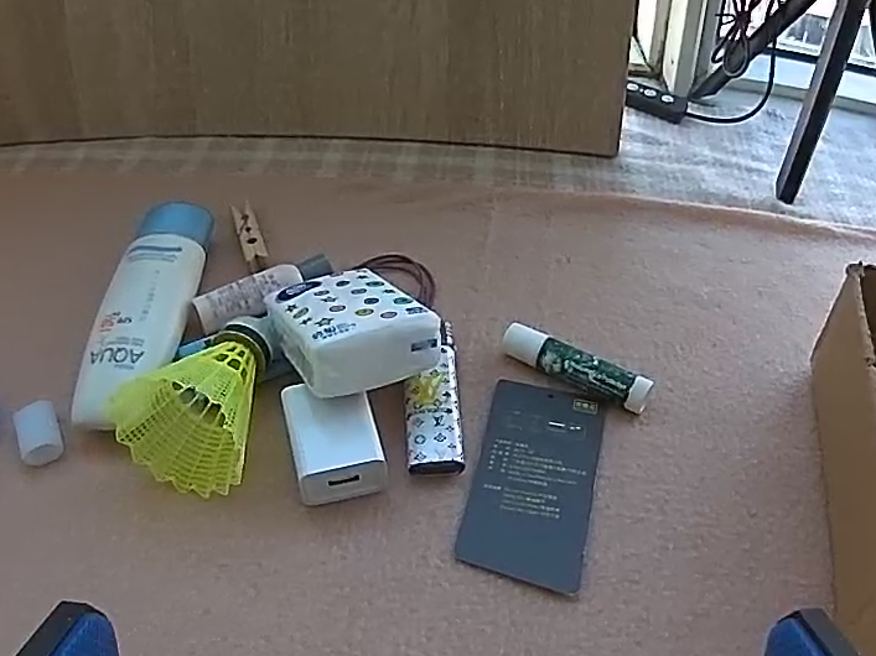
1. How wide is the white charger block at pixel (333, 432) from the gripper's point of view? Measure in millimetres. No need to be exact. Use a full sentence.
The span of the white charger block at pixel (333, 432) from edge to edge is 35mm.
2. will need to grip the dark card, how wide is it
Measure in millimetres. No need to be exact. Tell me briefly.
The real width of the dark card is roughly 48mm.
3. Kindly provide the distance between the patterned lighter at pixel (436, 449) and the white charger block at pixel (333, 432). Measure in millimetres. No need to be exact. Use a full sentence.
Going straight from the patterned lighter at pixel (436, 449) to the white charger block at pixel (333, 432) covers 42mm.
